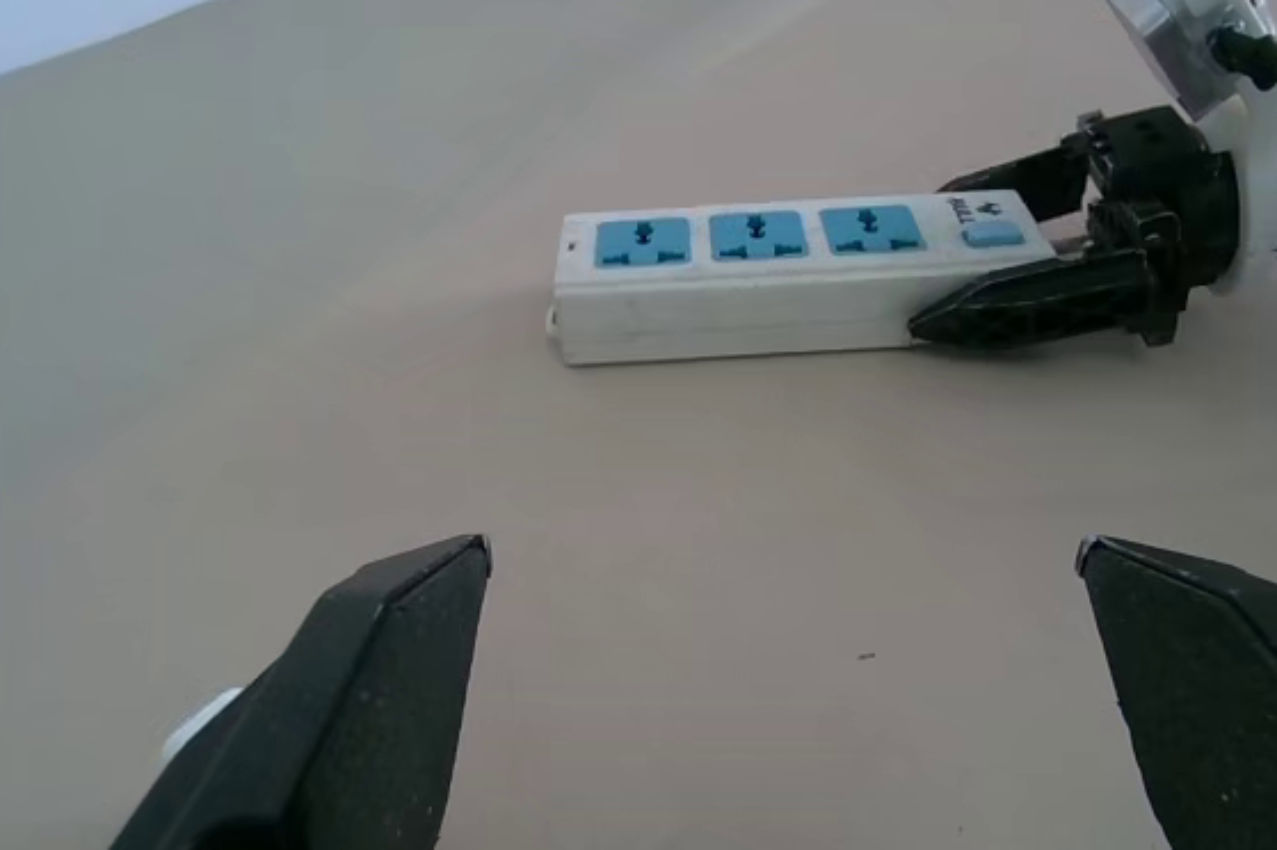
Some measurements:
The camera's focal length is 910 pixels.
Prompt: the depth at the power strip at (812, 273) (centimetres)?
Response: 31.8

Prompt: If you measured the power strip at (812, 273) with a tape, what would you get along its longest side (centimetres)?
Response: 16.2

Prompt: Find the distance between the blue switch at (983, 234) and the camera. Use centimetres.
Response: 32.3

